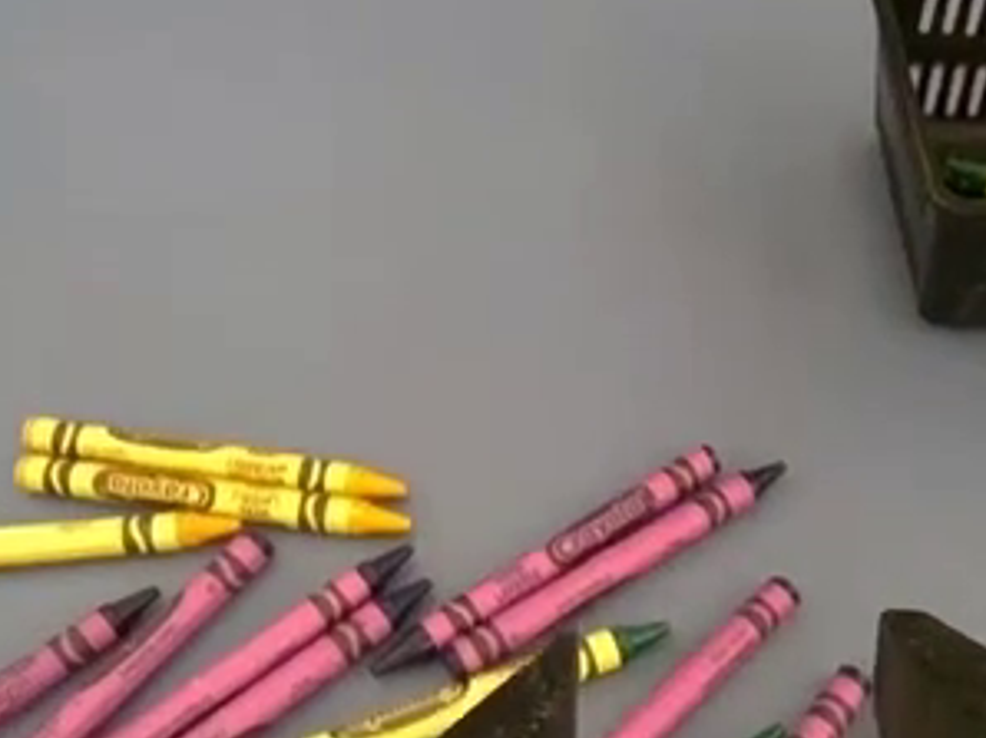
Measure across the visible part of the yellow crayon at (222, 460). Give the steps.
Real size: about 9.2 cm
Edge pixels: (25, 432), (405, 486)
Apparent size = sqrt((405 - 25)^2 + (486 - 432)^2) = 384 px
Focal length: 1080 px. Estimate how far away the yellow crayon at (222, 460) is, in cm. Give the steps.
Distance from the camera = focal length * real size / apparent size = 1080 * 9.2 / 384 = 25.9 cm
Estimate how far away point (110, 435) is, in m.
0.25
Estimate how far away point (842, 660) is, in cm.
23.1
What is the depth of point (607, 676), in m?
0.23
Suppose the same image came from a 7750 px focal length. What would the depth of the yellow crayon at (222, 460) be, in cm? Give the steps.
Distance from the camera = focal length * real size / apparent size = 7750 * 9.2 / 384 = 185.7 cm
